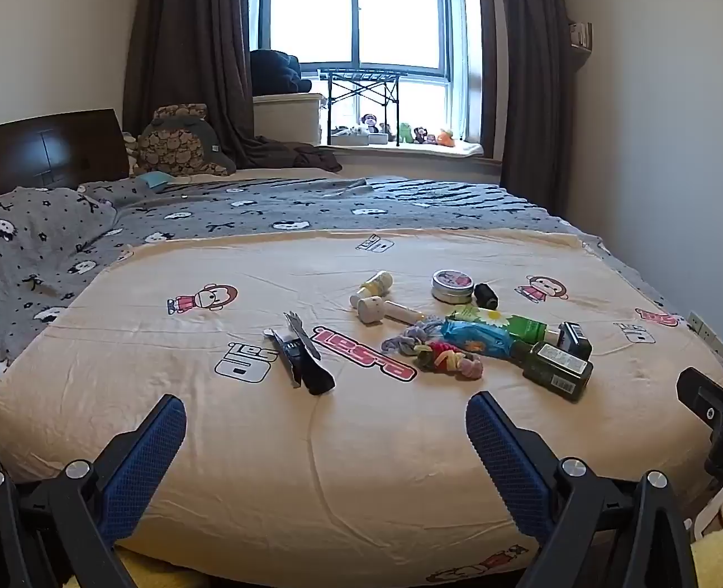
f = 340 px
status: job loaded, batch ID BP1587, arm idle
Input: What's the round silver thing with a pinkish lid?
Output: a round tin
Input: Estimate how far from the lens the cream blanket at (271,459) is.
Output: The depth is 10.7 inches.
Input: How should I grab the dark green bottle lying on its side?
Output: grip across its body, gently
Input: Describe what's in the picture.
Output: Two gripper jaws face a bed with a peach sheet printed with cartoon monkeys, holding a loose pile of bottles, packets and hair ties, with a bright window behind.
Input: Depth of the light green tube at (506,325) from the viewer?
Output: About 17.7 inches from the camera.
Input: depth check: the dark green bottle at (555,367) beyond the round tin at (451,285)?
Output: no
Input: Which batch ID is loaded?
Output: BP1587
